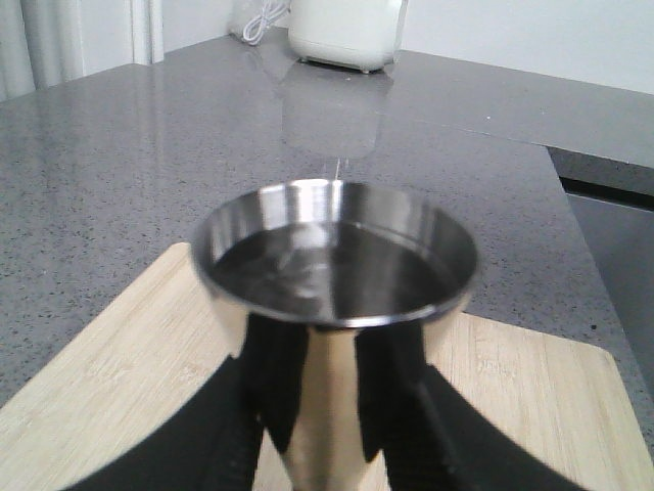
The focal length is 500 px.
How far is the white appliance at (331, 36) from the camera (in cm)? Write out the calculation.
True size ≈ 20.9 cm
Opposite edges: (289, 36), (401, 36)
Apparent size = 401 - 289 = 112 px
Depth = focal length × true size / apparent size = 500 × 20.9 / 112 = 93.3 cm
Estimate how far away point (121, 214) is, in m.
0.393
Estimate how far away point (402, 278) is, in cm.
10.0
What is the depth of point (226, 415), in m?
0.078
